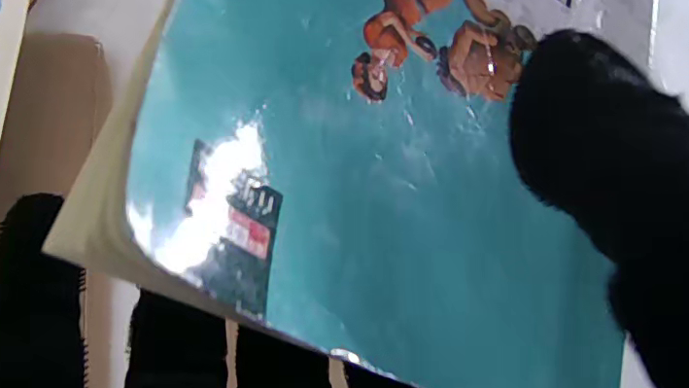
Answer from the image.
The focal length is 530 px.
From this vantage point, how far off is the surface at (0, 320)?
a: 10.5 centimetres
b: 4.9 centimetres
a
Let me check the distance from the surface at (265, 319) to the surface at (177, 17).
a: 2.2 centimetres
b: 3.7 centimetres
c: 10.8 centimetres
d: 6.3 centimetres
d
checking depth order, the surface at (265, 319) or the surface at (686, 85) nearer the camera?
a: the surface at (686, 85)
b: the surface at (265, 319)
b
